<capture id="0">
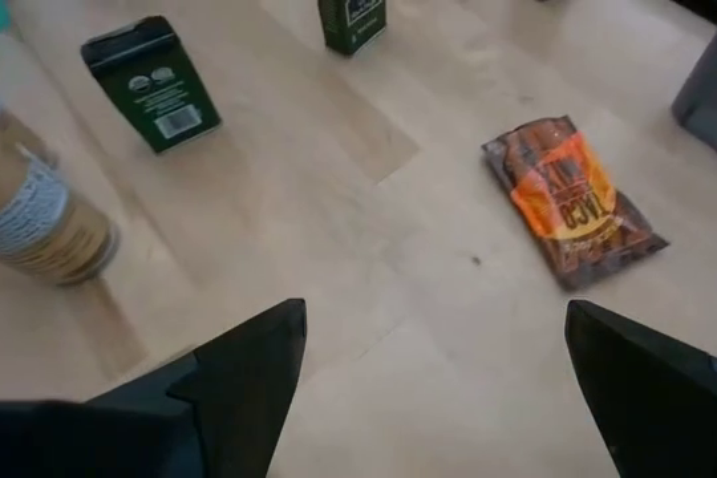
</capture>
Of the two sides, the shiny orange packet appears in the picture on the right.
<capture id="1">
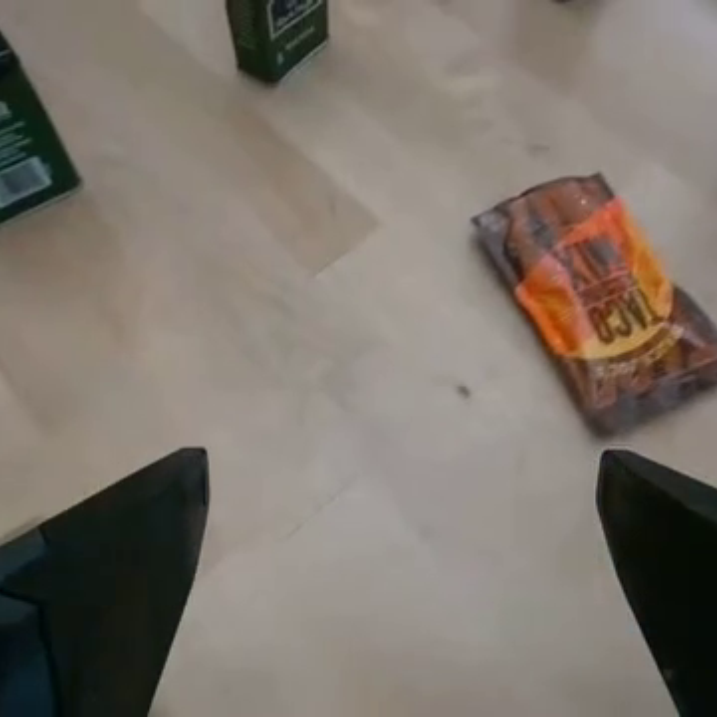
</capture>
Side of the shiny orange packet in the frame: right.
